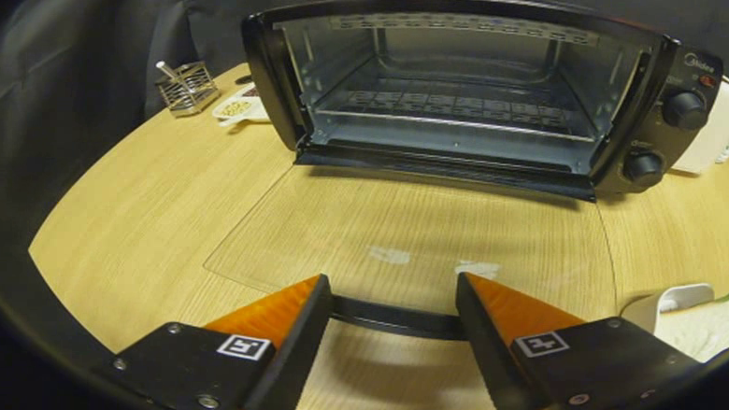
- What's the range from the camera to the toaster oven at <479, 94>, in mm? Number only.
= 330
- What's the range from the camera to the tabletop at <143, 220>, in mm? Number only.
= 323
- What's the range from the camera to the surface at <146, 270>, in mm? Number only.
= 278
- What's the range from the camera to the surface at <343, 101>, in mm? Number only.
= 333
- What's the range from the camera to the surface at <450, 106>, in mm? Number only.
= 321
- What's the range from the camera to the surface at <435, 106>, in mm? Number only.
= 324
